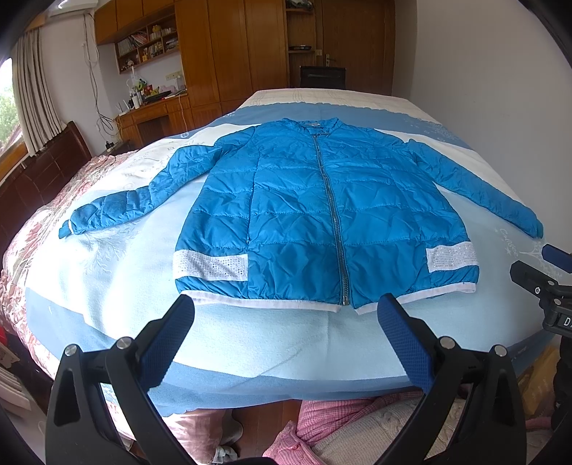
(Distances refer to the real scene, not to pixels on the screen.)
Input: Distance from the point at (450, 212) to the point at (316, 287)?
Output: 266 mm
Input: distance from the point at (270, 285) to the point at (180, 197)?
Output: 284 mm
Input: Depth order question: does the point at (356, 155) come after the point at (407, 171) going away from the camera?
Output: yes
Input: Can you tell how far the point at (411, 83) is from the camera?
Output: 1646 mm
